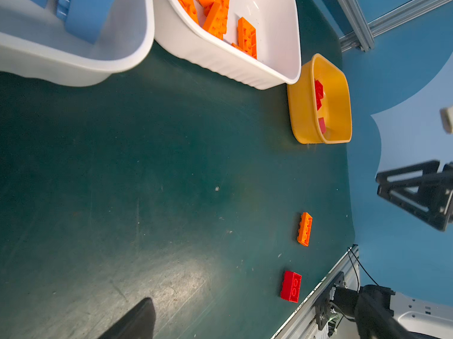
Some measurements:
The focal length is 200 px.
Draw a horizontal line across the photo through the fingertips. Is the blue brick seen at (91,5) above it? Yes.
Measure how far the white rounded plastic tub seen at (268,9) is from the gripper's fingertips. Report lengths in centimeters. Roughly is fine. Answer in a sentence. It measures 41 cm.
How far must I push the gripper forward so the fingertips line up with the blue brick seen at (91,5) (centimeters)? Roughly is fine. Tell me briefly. 11 cm or so.
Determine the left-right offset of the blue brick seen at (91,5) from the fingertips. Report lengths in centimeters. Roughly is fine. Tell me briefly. Probably 11 cm to the left.
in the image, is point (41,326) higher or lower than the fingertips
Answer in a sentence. In the image, point (41,326) appears lower than the fingertips.
